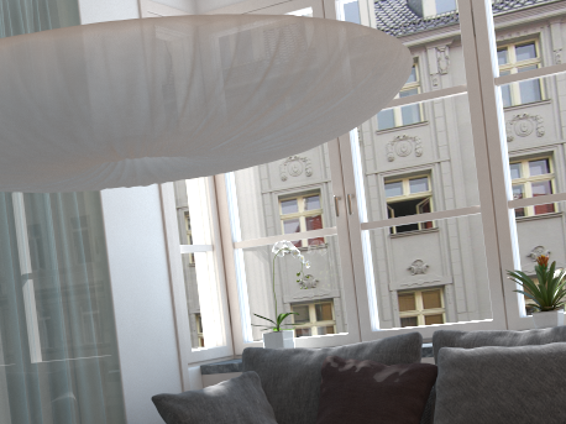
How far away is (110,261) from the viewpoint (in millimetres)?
4625

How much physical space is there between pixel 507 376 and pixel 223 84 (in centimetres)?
208

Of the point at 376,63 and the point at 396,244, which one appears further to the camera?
the point at 396,244

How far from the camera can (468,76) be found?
16.0 ft

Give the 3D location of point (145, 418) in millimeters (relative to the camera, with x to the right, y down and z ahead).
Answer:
(-599, 897, 4674)

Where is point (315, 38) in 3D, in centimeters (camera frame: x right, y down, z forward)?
(7, -36, 233)

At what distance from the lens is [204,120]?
2.42 m

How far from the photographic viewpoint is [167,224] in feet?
16.5

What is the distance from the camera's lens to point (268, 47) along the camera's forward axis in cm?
228

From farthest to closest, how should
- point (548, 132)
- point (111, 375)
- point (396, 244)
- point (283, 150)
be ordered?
point (396, 244), point (548, 132), point (111, 375), point (283, 150)

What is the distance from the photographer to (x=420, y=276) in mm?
63712

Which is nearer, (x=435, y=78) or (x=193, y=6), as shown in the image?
(x=193, y=6)

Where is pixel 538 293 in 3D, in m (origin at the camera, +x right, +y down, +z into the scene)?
(1.03, 0.34, 4.51)

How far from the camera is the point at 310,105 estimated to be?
8.29ft

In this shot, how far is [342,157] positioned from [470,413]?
1.61m

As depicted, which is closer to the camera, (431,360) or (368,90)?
(368,90)

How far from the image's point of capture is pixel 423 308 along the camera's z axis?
208 feet

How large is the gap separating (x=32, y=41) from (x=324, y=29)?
0.61 m

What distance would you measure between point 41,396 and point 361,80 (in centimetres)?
215

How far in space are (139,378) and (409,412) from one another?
4.09 ft

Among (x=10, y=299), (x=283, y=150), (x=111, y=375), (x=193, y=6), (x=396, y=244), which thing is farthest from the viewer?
(x=396, y=244)

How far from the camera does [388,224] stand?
5055mm

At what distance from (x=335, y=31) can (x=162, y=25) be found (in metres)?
0.40
